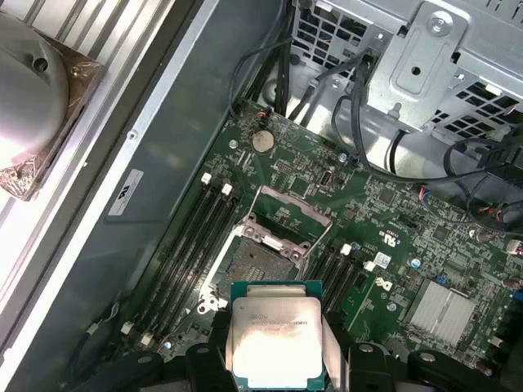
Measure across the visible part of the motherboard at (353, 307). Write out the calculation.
True size ≈ 29.7 cm
Endpoints: (174, 219), (473, 367)
Apparent size = √((473 − 174)² + (367 − 219)²) = 334 px
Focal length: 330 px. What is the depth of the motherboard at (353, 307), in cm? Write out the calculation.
Depth = focal length × true size ÷ apparent size = 330 × 29.7 ÷ 334 = 29.3 cm
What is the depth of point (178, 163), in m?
0.246
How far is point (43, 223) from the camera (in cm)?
32.8
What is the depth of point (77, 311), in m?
0.215
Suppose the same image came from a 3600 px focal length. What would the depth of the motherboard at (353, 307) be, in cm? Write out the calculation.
Depth = focal length × true size ÷ apparent size = 3600 × 29.7 ÷ 334 = 320.1 cm
